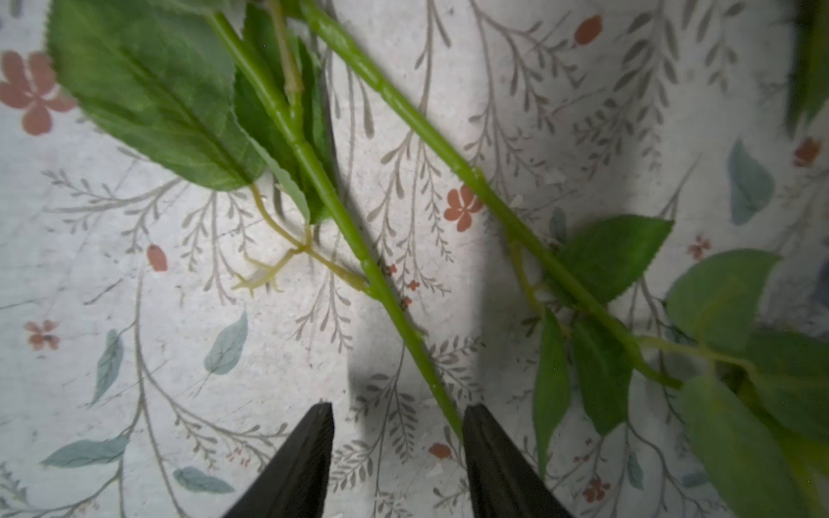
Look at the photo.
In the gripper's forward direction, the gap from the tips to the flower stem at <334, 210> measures 0.9 in.
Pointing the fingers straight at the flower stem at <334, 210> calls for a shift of 0.8 in left and 2.3 in up.
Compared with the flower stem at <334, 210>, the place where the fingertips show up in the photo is lower.
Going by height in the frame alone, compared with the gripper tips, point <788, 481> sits lower.
